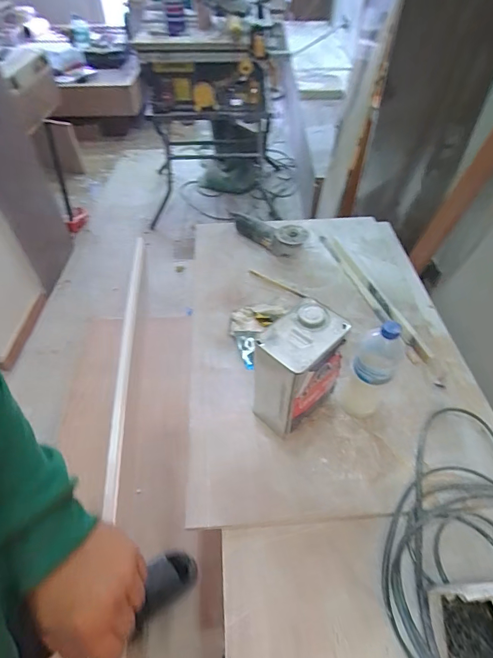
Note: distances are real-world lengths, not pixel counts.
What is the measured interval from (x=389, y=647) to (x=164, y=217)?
6.814ft

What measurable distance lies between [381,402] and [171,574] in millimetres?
745

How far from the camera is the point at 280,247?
1118 millimetres

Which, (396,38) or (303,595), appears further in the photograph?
(396,38)

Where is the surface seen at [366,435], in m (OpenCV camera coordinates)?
(0.243, 0.216, 0.778)

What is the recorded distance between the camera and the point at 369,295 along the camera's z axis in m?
1.018

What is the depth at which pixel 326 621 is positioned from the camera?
603 mm

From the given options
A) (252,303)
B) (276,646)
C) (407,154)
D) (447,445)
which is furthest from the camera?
(407,154)

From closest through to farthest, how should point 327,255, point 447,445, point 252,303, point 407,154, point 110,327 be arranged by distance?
point 447,445, point 252,303, point 327,255, point 407,154, point 110,327

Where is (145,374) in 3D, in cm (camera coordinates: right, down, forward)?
(-40.3, 18.4, 153.7)

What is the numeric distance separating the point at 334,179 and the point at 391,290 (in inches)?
33.27

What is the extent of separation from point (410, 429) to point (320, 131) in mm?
1764

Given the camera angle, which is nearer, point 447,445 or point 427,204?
point 447,445

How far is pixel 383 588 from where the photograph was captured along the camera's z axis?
2.039 ft

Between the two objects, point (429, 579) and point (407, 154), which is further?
point (407, 154)

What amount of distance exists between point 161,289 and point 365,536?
145.3 centimetres

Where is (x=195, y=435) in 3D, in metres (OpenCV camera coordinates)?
(-0.105, 0.217, 0.782)

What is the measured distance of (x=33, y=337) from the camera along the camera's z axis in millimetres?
1706

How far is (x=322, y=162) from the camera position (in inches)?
66.77

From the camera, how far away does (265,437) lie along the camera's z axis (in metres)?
0.782

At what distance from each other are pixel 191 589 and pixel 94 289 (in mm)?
1408

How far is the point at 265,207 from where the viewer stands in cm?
226.8

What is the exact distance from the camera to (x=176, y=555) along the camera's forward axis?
1065mm
